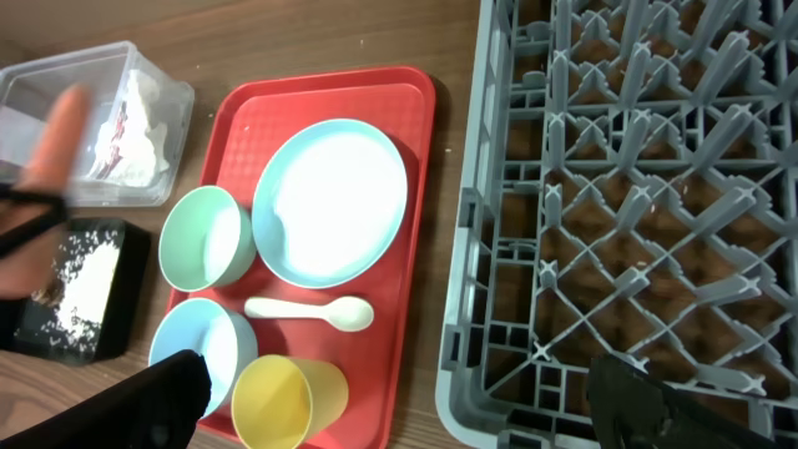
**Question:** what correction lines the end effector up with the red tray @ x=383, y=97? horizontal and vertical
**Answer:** Left 1.6 cm, up 1.1 cm

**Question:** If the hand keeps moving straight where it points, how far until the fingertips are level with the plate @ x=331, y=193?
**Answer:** About 34.4 cm

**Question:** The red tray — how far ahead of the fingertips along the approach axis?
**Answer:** About 39.8 cm

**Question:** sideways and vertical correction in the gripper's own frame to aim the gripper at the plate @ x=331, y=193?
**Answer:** Left 7.2 cm, down 8.3 cm

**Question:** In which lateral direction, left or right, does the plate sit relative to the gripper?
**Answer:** Left

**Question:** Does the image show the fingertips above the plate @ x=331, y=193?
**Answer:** No

